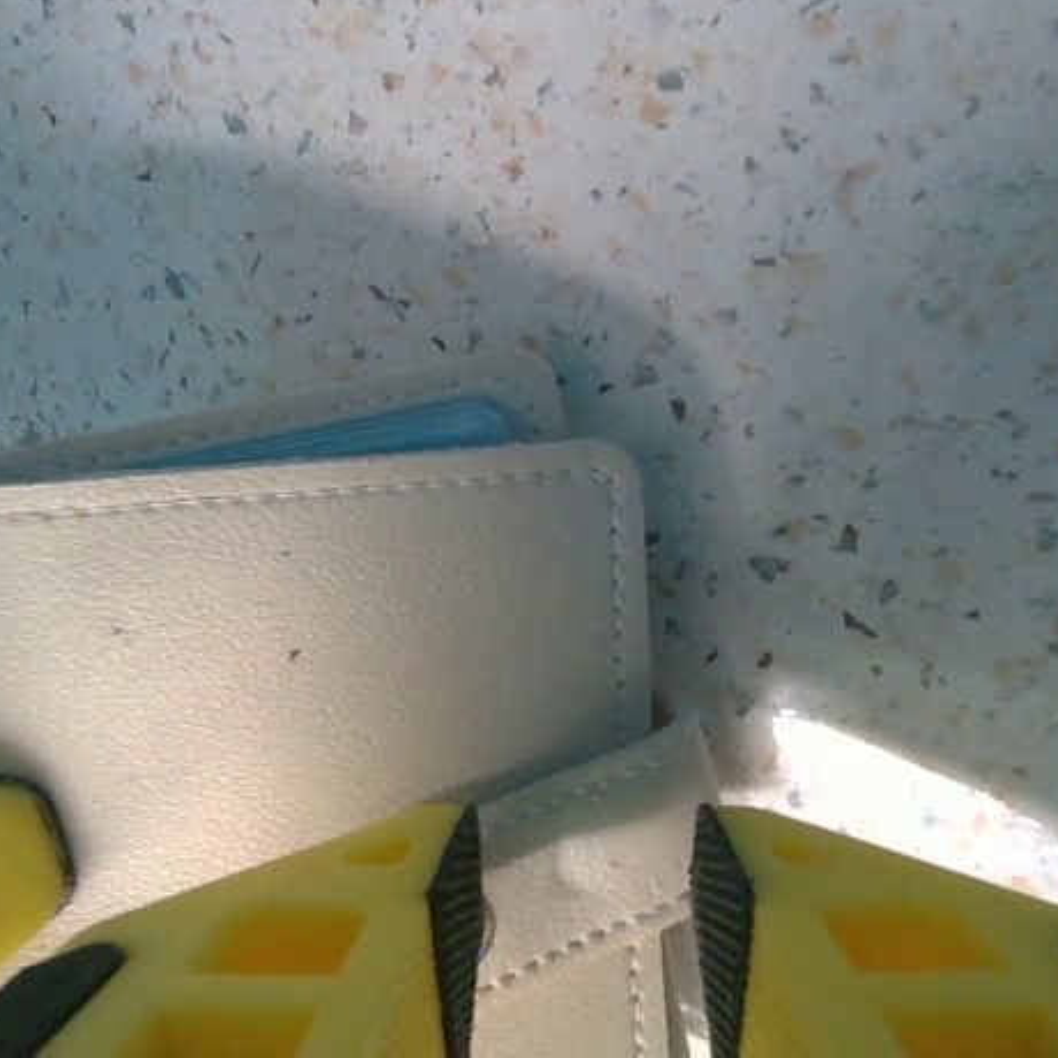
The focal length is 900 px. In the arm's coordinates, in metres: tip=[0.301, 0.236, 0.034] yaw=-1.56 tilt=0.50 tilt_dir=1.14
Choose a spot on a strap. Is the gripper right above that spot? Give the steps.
Strap: at (583, 840)
Spot straight below the gripper: (601, 831)
Error right in the picture ≈ -0.003 m
Error up in the picture ≈ -0.001 m
Picture right, in the arm's axes = (cos(yaw), sin(yaw)) = (cos(-1.56), sin(-1.56)) = (0.011, -1.000)
Picture up, in the arm's axes = (-sin(yaw), cos(yaw)) = (1.000, 0.011)
Move = error right · picture right + error up · picture up = -0.003 · (0.011, -1.000) + (-0.001) · (1.000, 0.011) = (-0.001, 0.003) m
Goal = tip + move = (0.301, 0.236) + (-0.001, 0.003) = (0.300, 0.239) m
Distance to move = √((-0.001)² + 0.003²) = 0.003 m
Lined up (within 0.02 m)? 0.003 < 0.02, so yes
